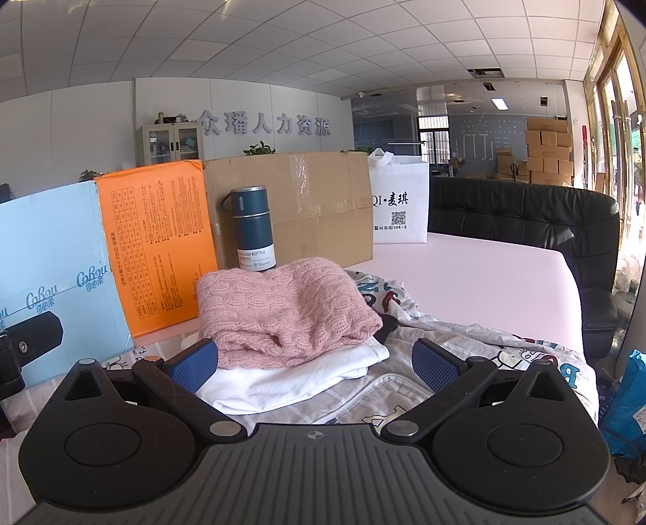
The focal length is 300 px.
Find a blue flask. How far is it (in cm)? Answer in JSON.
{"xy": [252, 230], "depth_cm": 50.0}
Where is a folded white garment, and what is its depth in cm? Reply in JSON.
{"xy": [291, 384], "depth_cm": 30.5}
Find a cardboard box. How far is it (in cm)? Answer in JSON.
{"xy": [291, 206], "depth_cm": 61.7}
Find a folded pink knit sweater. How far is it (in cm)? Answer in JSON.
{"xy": [283, 311], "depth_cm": 36.6}
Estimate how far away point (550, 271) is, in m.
0.57
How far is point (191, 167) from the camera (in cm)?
47.4
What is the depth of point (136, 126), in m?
3.15
